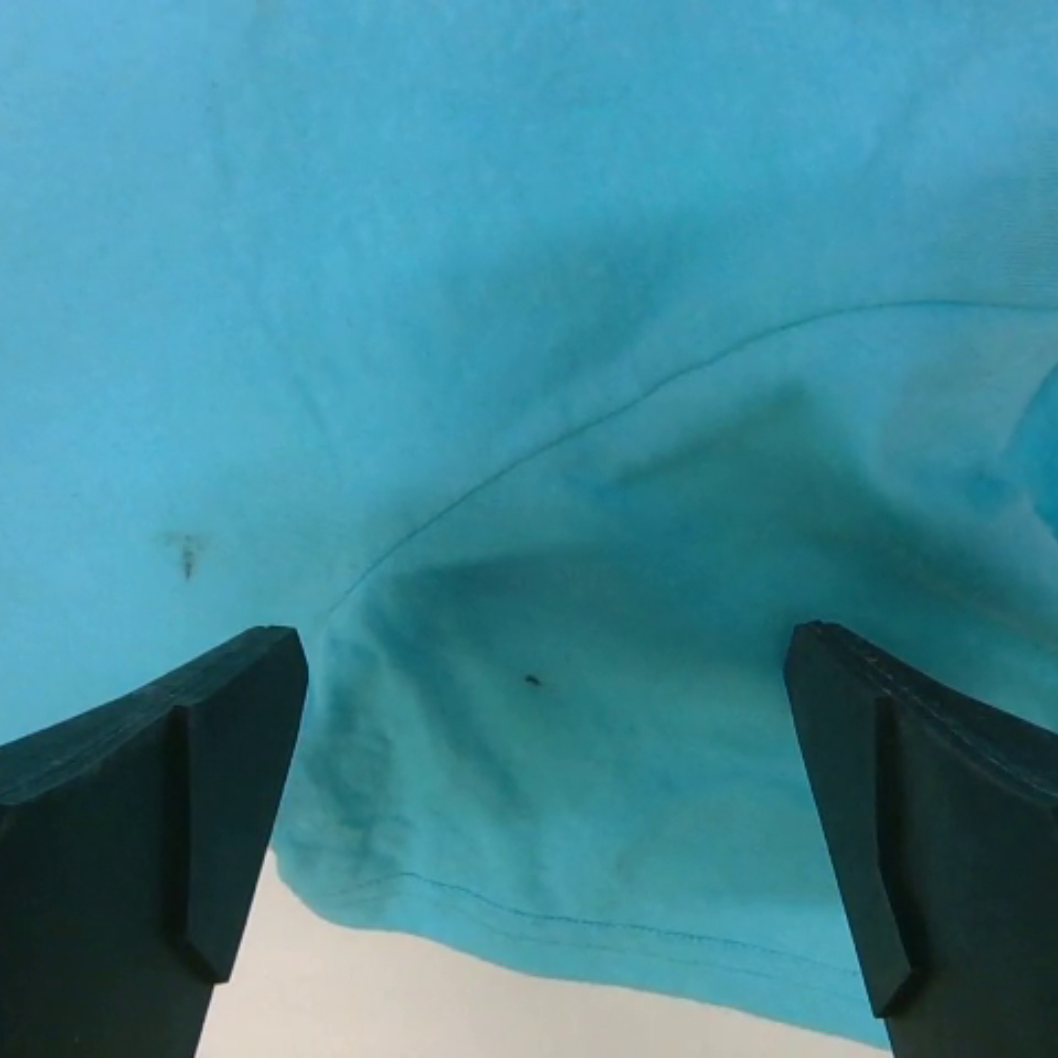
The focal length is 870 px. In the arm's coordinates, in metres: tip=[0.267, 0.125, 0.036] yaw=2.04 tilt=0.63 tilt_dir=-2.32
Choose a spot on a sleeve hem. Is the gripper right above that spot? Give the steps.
Sleeve hem: pixel (596, 951)
Going straight down, the gripper lands at: (574, 604)
Offset right in the image: about 0.003 m
Offset up in the image: about -0.085 m
Image right, in the arm's axes = (cos(yaw), sin(yaw)) = (cos(2.04), sin(2.04)) = (-0.452, 0.892)
Image up, in the arm's axes = (-sin(yaw), cos(yaw)) = (-0.892, -0.452)
Move = offset right * image right + offset up * image up = 0.003 * (-0.452, 0.892) + (-0.085) * (-0.892, -0.452) = (0.074, 0.041) m
Goal = tip + move = (0.267, 0.125) + (0.074, 0.041) = (0.341, 0.166) m
Length of the move = sqrt(0.074^2 + 0.041^2) = 0.085 m
Lined up (within 0.02 m)? 0.085 >= 0.02, so no
